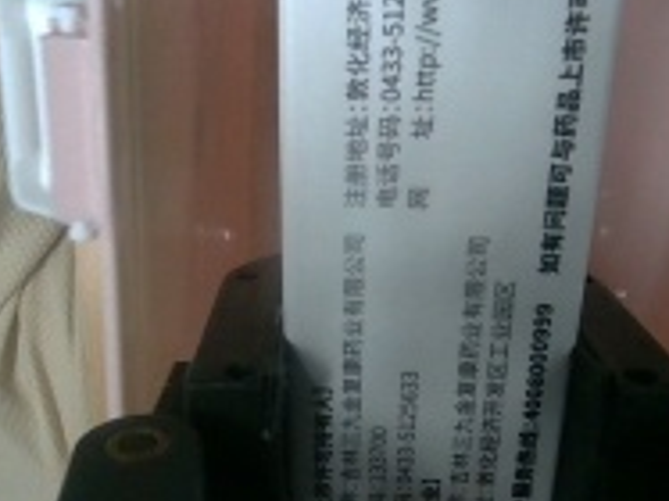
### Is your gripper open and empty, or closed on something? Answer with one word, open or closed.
Closed

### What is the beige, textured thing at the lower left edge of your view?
A piece of fabric

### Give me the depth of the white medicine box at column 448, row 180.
Its depth is about 3.0 inches.

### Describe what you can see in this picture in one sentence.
A white item printed with black Chinese text sits between black gripper jaws, with a pinkish plastic surface behind it and beige textured fabric at the left edge.

